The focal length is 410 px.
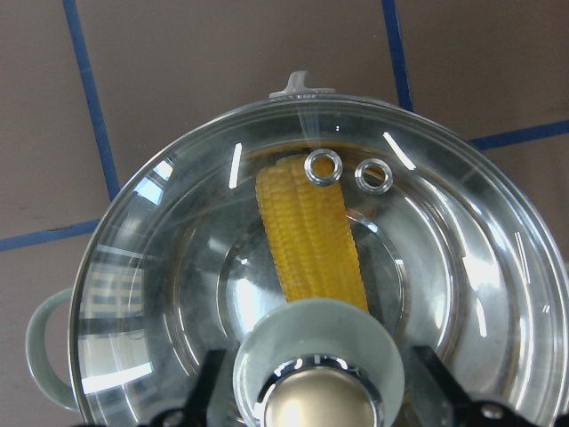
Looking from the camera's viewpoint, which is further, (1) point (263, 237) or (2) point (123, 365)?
(1) point (263, 237)

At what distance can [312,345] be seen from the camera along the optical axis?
0.508 ft

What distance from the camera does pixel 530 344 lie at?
199 millimetres

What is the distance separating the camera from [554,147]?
312mm

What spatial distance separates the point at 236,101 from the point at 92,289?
18.0 centimetres

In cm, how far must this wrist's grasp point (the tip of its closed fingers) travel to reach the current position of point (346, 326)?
1.8

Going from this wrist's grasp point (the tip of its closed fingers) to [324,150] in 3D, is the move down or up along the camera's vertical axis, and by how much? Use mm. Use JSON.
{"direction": "up", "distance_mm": 91}

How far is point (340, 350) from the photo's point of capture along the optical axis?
0.15 metres

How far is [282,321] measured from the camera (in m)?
0.16

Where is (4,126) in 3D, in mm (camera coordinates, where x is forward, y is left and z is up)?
(329, 230, 68)

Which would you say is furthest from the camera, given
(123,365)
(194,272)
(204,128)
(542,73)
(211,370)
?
(542,73)

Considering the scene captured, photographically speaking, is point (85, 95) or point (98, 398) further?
point (85, 95)

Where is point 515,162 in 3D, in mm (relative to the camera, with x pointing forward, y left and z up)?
(315, -173, 37)

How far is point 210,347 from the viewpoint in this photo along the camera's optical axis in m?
0.27

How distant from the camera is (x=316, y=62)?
0.31m

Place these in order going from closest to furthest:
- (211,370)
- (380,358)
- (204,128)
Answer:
(211,370), (380,358), (204,128)

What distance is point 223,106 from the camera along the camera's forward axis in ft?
1.05

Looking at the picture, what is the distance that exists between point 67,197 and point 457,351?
308mm

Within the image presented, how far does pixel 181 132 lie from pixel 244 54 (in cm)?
7.7

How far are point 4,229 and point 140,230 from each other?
0.21 metres

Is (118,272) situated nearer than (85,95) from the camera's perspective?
Yes

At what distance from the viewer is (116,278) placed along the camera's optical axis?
20.9cm

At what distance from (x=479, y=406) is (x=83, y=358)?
0.18 metres

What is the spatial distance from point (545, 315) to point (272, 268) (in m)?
0.16

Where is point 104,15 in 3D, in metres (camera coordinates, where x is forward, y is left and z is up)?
(0.316, 0.143, 0.151)

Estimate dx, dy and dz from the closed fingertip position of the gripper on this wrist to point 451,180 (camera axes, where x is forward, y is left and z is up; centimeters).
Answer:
(3.7, -6.6, 7.5)

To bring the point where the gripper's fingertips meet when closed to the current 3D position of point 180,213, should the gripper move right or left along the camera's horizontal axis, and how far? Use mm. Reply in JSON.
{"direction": "left", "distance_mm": 70}
